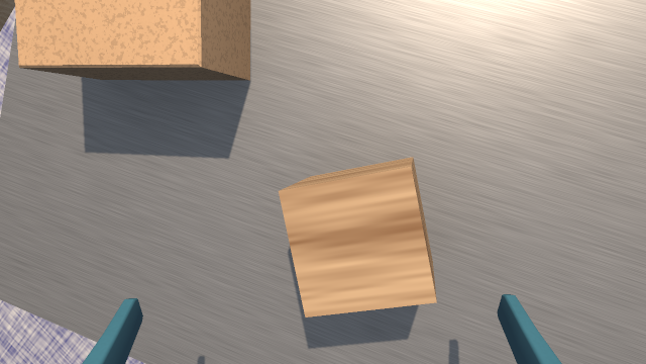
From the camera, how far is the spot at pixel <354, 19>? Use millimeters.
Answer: 170 mm.
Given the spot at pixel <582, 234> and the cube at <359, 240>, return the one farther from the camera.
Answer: The spot at pixel <582, 234>.
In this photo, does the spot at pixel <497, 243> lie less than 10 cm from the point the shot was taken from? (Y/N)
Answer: N.
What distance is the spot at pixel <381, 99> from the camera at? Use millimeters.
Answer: 171 mm.
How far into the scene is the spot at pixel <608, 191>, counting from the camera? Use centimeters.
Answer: 15.8 cm.
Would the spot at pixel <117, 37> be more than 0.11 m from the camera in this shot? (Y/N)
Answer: Y.
